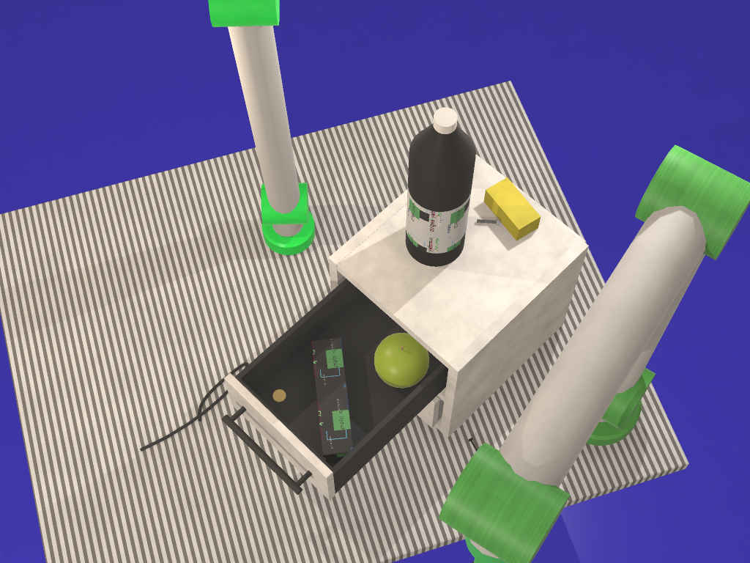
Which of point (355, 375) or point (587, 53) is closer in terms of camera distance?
point (355, 375)

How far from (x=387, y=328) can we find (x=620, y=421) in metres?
0.383

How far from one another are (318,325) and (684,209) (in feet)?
2.009

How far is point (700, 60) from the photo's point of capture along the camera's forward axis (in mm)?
3077

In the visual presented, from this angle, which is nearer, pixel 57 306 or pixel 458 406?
pixel 458 406

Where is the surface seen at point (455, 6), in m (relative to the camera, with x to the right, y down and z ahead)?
(0.222, -0.761, 3.168)

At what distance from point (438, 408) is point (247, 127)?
4.607 ft

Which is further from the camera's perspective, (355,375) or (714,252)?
(355,375)

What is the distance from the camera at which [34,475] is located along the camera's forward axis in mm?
1822

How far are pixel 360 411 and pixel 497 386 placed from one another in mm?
276

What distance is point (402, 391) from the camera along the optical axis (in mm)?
1730

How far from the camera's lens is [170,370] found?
1.906 metres

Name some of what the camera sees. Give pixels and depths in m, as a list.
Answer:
- bottle (439, 190): 1.507 m
- coin (279, 395): 1.725 m

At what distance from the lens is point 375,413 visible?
1714 millimetres

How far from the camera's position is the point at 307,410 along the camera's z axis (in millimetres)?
1716

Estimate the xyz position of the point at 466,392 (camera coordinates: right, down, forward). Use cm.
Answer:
(13.8, 16.8, 173.3)

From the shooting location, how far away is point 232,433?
185.4cm

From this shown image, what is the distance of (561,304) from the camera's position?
183.1 cm
